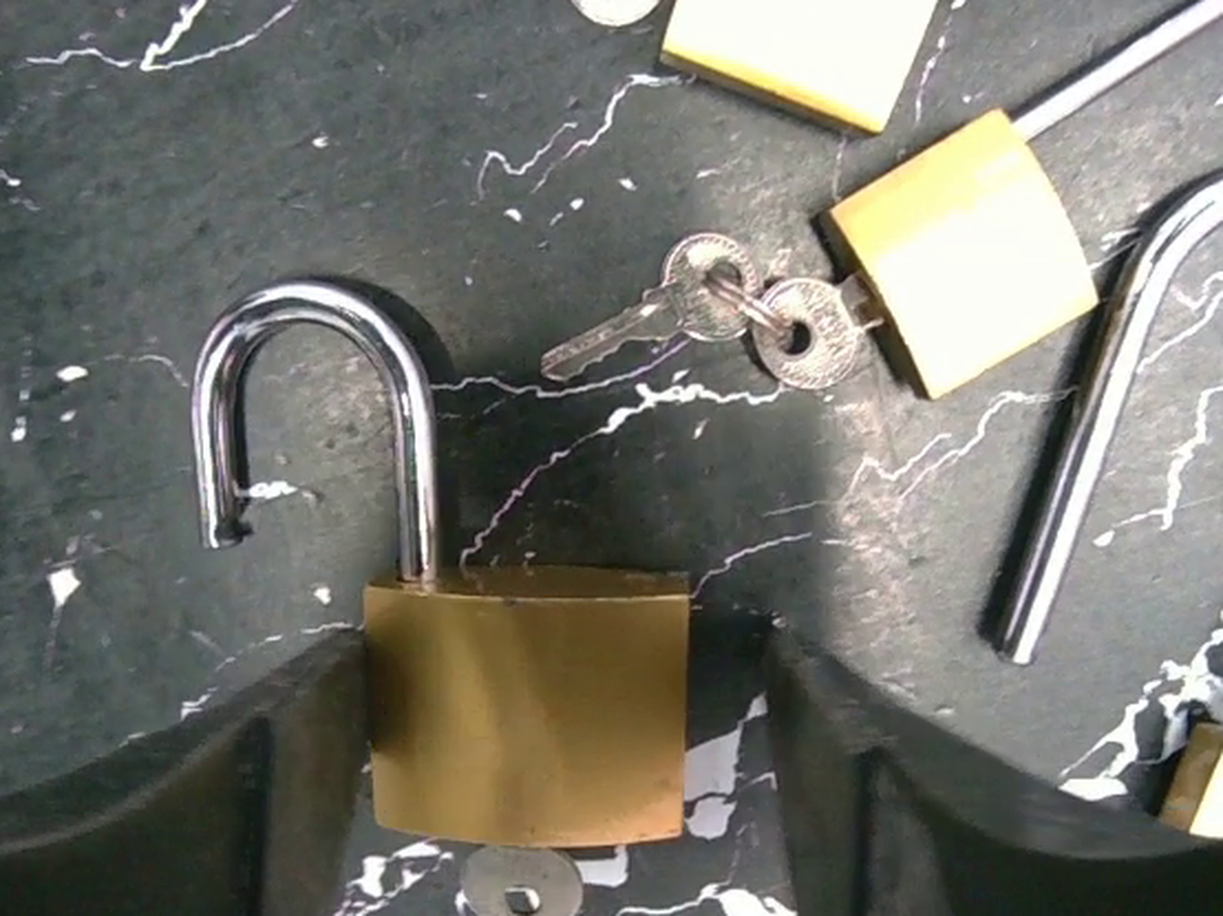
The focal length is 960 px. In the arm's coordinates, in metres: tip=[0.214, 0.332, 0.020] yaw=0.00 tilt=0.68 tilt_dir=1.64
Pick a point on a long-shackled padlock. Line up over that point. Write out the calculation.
Long-shackled padlock: pixel (526, 658)
Where the gripper would land: (564, 650)
Offset right in the image ~ -0.004 m
Offset up in the image ~ 0.003 m
Image right, in the arm's axes = (cos(yaw), sin(yaw)) = (cos(0.00), sin(0.00)) = (1.000, 0.000)
Image up, in the arm's axes = (-sin(yaw), cos(yaw)) = (0.000, 1.000)
Move = offset right * image right + offset up * image up = -0.004 * (1.000, 0.000) + 0.003 * (0.000, 1.000) = (-0.004, 0.003) m
Target = tip + move = (0.214, 0.332) + (-0.004, 0.003) = (0.210, 0.335) m
Distance to move = sqrt((-0.004)**2 + 0.003**2) = 0.005 m
Lined up before the move (within 0.02 m)? 0.005 < 0.02, so yes
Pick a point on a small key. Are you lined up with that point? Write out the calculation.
Small key: pixel (681, 305)
Where the gripper would land: (564, 650)
Offset right in the image ~ 0.018 m
Offset up in the image ~ 0.052 m
Image right, in the arm's axes = (cos(yaw), sin(yaw)) = (cos(0.00), sin(0.00)) = (1.000, 0.000)
Image up, in the arm's axes = (-sin(yaw), cos(yaw)) = (0.000, 1.000)
Move = offset right * image right + offset up * image up = 0.018 * (1.000, 0.000) + 0.052 * (0.000, 1.000) = (0.018, 0.052) m
Target = tip + move = (0.214, 0.332) + (0.018, 0.052) = (0.232, 0.384) m
Distance to move = sqrt(0.018**2 + 0.052**2) = 0.055 m
Lined up (within 0.02 m)? 0.055 >= 0.02, so no
